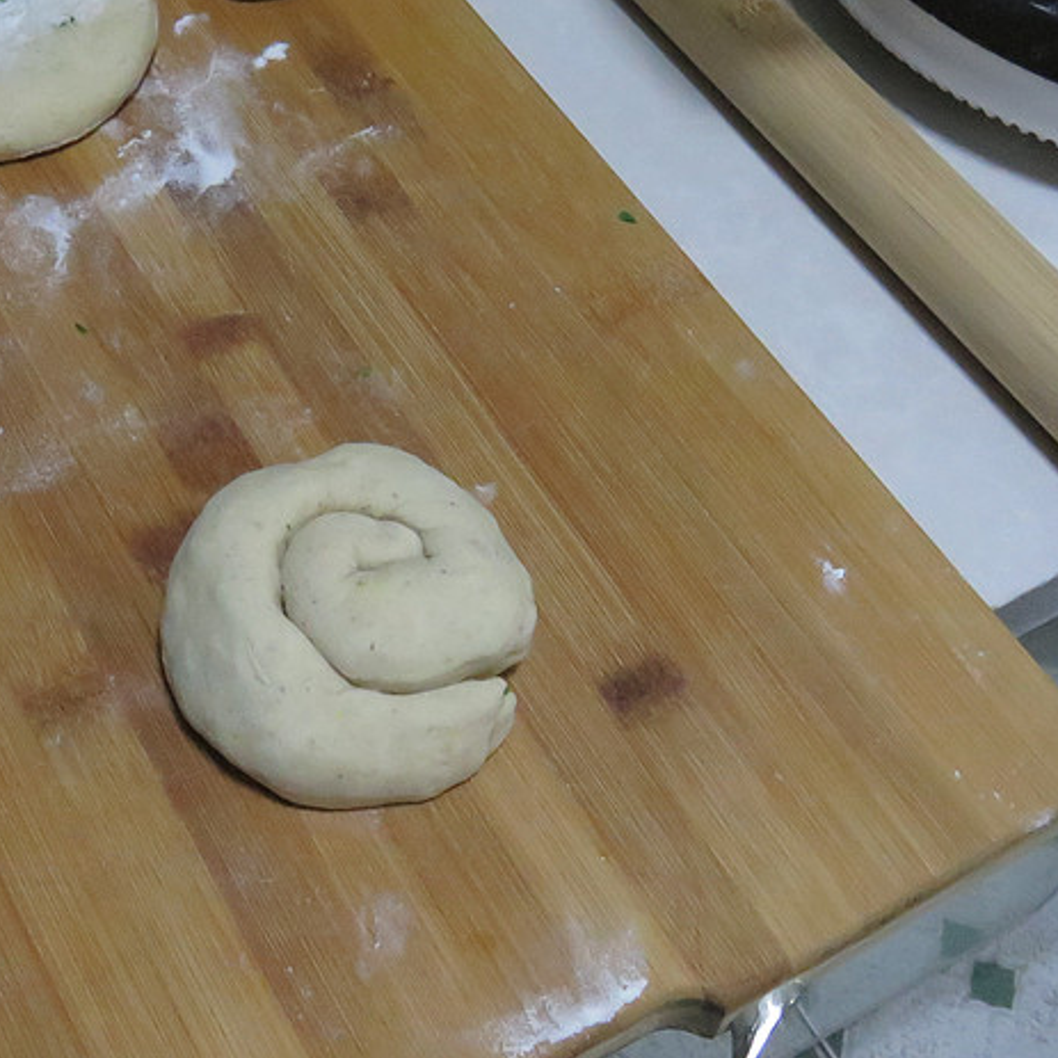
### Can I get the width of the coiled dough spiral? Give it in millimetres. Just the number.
81

